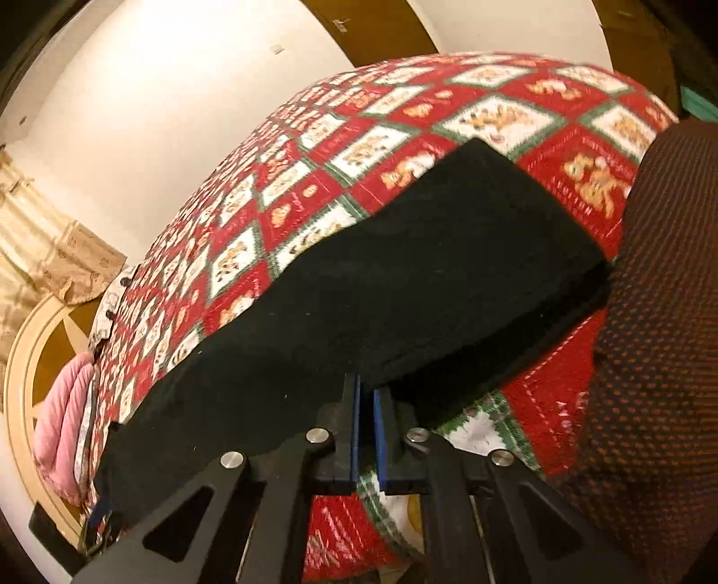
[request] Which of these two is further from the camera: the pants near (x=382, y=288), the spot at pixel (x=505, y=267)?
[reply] The pants near (x=382, y=288) sits farther back.
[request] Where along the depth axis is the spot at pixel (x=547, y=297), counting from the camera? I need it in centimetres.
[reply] 10.1 cm or so.
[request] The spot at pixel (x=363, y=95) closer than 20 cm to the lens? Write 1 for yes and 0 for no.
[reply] 0
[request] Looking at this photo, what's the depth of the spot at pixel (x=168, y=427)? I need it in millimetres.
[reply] Depth: 195 mm.
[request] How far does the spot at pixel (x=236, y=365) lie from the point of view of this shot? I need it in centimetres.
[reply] 17.6 cm from the camera.
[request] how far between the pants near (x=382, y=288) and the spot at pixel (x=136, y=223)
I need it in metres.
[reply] The distance is about 2.659 m.
